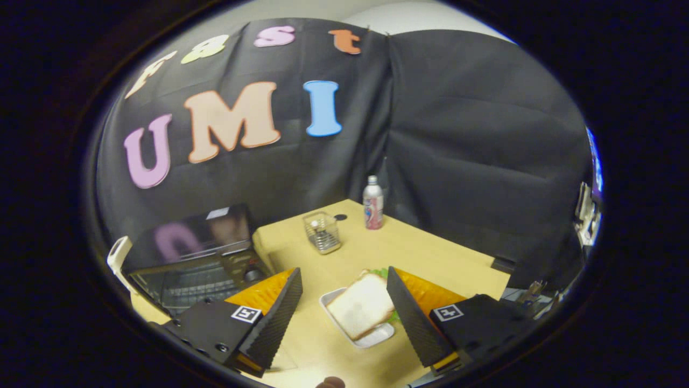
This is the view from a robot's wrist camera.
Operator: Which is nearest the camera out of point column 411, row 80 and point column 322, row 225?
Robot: Point column 322, row 225.
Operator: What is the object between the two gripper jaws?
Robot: A sandwich on a white tray.
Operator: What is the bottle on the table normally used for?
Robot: Holding a drink.
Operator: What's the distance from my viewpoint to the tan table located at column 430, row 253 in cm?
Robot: ~41.6 cm.
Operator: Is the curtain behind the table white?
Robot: No, the curtain is black.
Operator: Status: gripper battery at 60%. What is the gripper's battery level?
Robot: The gripper's battery is at 60%.
